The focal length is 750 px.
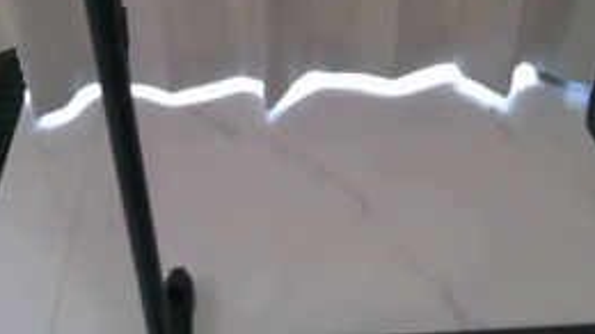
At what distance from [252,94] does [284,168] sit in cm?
21.3

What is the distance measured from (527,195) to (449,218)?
13.9 centimetres

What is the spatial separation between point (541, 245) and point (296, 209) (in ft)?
1.16

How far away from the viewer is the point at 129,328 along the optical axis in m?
0.96

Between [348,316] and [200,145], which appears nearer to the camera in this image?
[348,316]

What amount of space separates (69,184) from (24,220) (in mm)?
100

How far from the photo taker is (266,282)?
1036mm

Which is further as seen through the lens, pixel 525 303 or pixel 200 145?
pixel 200 145

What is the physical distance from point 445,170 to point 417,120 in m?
0.14

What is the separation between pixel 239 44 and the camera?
133.0 cm

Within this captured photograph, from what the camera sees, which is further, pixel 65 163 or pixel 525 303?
pixel 65 163

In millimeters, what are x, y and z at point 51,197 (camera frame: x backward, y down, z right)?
(-1158, 49, -388)

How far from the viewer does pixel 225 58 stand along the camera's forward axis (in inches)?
53.26

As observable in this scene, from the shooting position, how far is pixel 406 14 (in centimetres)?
132.5

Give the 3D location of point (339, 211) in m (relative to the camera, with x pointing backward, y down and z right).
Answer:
(-1.147, 0.066, 0.062)

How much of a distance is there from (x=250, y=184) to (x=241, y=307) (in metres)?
0.25

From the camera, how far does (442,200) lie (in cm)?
116.8

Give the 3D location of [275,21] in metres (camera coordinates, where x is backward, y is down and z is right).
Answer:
(-1.282, -0.254, -0.039)

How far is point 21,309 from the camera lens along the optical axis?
0.98 metres

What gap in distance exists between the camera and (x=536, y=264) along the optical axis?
106.9cm

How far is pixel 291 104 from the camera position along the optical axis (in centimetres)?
135.3
